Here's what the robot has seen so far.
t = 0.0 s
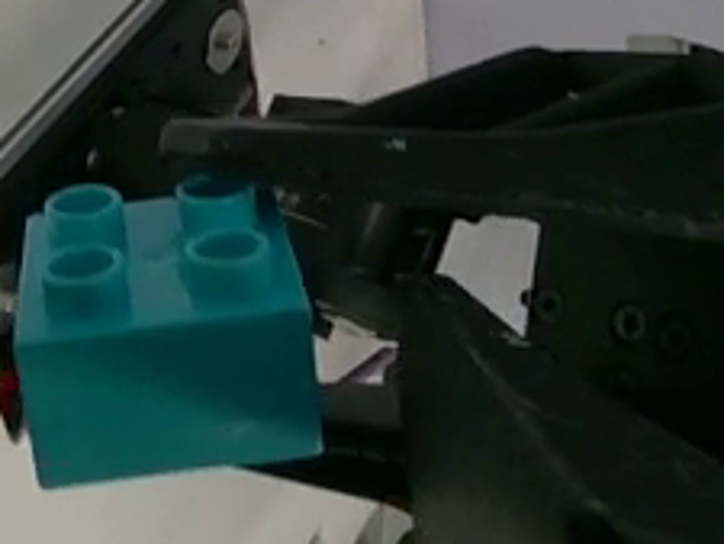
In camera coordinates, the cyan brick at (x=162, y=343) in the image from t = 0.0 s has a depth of 0.131 meters.
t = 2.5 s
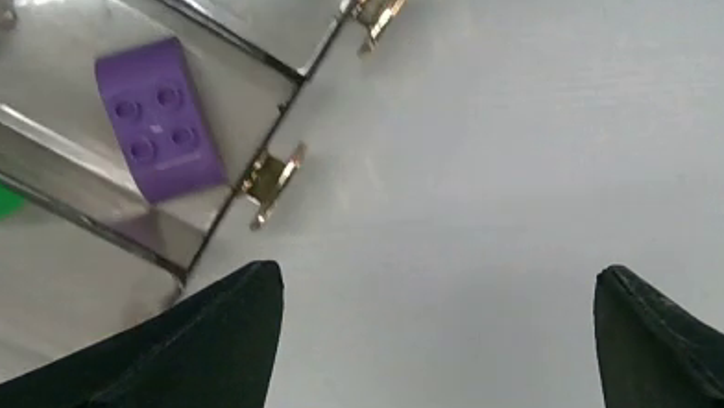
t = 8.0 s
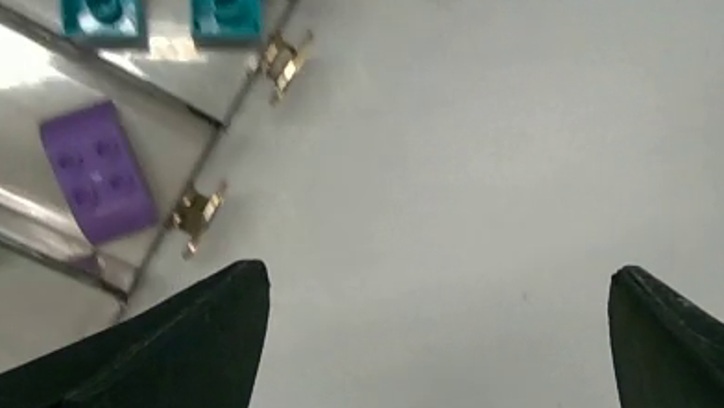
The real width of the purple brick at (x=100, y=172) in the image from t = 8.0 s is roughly 0.034 meters.
